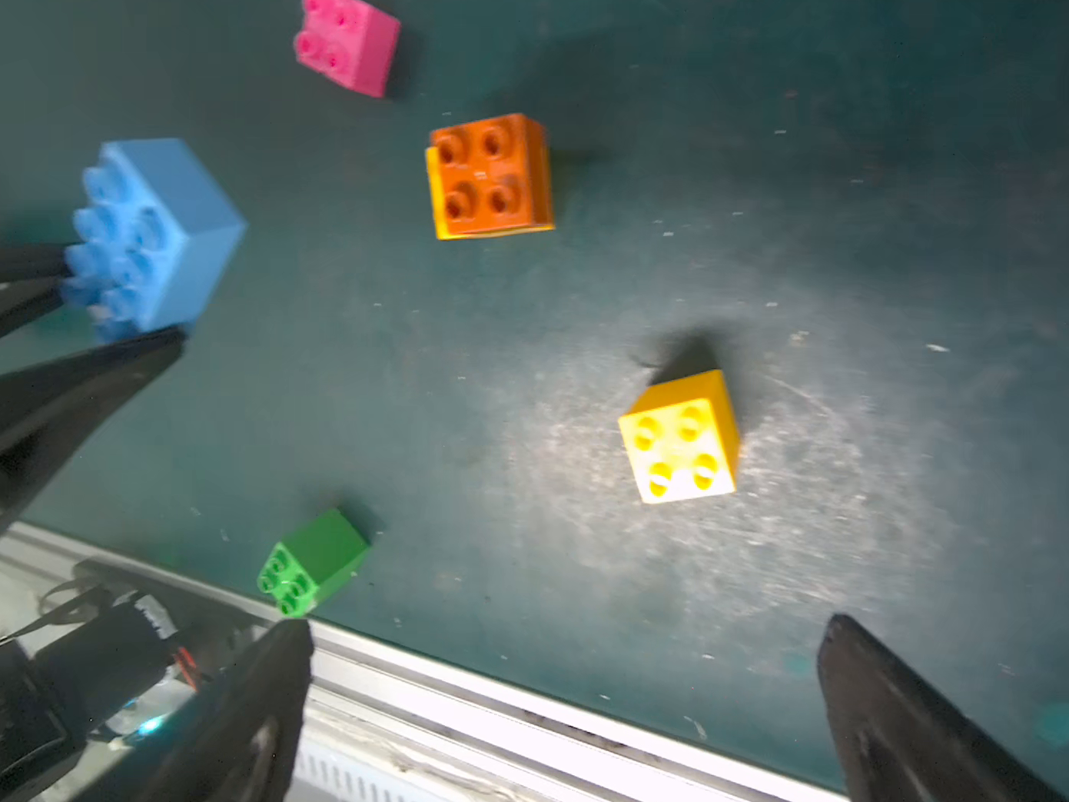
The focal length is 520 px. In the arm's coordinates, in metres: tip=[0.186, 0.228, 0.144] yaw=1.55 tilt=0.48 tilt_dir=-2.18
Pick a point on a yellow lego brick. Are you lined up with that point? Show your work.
Yellow lego brick: pixel (681, 437)
Spot straight below the gripper: (664, 458)
Gap right in the image: about 0.006 m
Gap up in the image: about 0.009 m
Image right, in the arm's axes = (cos(yaw), sin(yaw)) = (cos(1.55), sin(1.55)) = (0.021, 1.000)
Image up, in the arm's axes = (-sin(yaw), cos(yaw)) = (-1.000, 0.021)
Move = gap right * image right + gap up * image up = 0.006 * (0.021, 1.000) + 0.009 * (-1.000, 0.021) = (-0.009, 0.006) m
New position = tip + move = (0.186, 0.228) + (-0.009, 0.006) = (0.177, 0.234) m
Length of the move = sqrt((-0.009)^2 + 0.006^2) = 0.011 m
Lined up (within 0.02 m)? 0.011 < 0.02, so yes
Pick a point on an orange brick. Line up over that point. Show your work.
Orange brick: pixel (486, 158)
Spot straight below the gripper: (664, 458)
Gap right in the image: about -0.055 m
Gap up in the image: about 0.093 m
Image right, in the arm's axes = (cos(yaw), sin(yaw)) = (cos(1.55), sin(1.55)) = (0.021, 1.000)
Image up, in the arm's axes = (-sin(yaw), cos(yaw)) = (-1.000, 0.021)
Move = gap right * image right + gap up * image up = -0.055 * (0.021, 1.000) + 0.093 * (-1.000, 0.021) = (-0.094, -0.053) m
New position = tip + move = (0.186, 0.228) + (-0.094, -0.053) = (0.092, 0.175) m
Length of the move = sqrt((-0.094)^2 + (-0.053)^2) = 0.108 m
Lined up already (within 0.02 m)? 0.108 >= 0.02, so no
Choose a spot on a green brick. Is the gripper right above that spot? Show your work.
Green brick: pixel (312, 562)
Spot straight below the gripper: (664, 458)
Gap right in the image: about -0.188 m
Gap up in the image: about -0.089 m
Image right, in the arm's axes = (cos(yaw), sin(yaw)) = (cos(1.55), sin(1.55)) = (0.021, 1.000)
Image up, in the arm's axes = (-sin(yaw), cos(yaw)) = (-1.000, 0.021)
Move = gap right * image right + gap up * image up = -0.188 * (0.021, 1.000) + (-0.089) * (-1.000, 0.021) = (0.085, -0.190) m
New position = tip + move = (0.186, 0.228) + (0.085, -0.190) = (0.271, 0.038) m
Length of the move = sqrt(0.085^2 + (-0.190)^2) = 0.208 m
Lined up (within 0.02 m)? 0.208 >= 0.02, so no
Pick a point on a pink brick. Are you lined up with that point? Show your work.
Pink brick: pixel (348, 36)
Spot straight below the gripper: (664, 458)
Gap right in the image: about -0.145 m
Gap up in the image: about 0.149 m
Image right, in the arm's axes = (cos(yaw), sin(yaw)) = (cos(1.55), sin(1.55)) = (0.021, 1.000)
Image up, in the arm's axes = (-sin(yaw), cos(yaw)) = (-1.000, 0.021)
Move = gap right * image right + gap up * image up = -0.145 * (0.021, 1.000) + 0.149 * (-1.000, 0.021) = (-0.152, -0.142) m
New position = tip + move = (0.186, 0.228) + (-0.152, -0.142) = (0.034, 0.086) m
Length of the move = sqrt((-0.152)^2 + (-0.142)^2) = 0.208 m
Lined up (within 0.02 m)? 0.208 >= 0.02, so no
